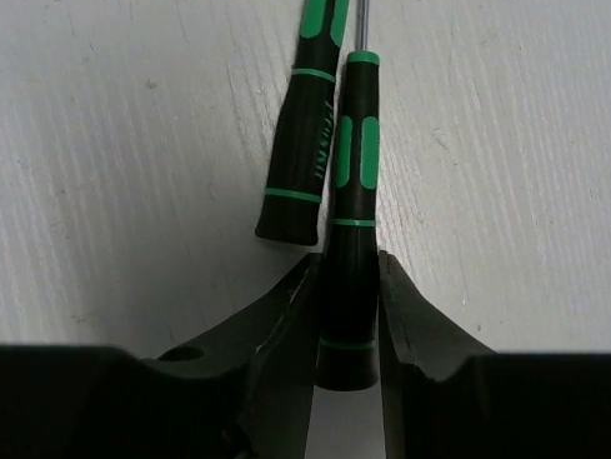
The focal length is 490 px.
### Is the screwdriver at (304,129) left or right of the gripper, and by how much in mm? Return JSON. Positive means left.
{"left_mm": 13}

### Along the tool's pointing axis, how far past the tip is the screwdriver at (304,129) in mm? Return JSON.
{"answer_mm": 24}

